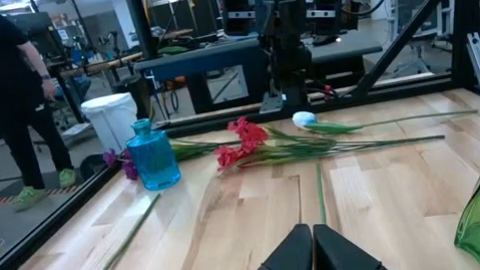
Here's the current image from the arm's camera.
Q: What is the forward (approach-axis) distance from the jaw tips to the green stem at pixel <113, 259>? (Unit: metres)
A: 0.230 m.
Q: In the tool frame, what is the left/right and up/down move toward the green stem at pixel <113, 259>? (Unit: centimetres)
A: 21.1 cm to the left, then 16.3 cm down.
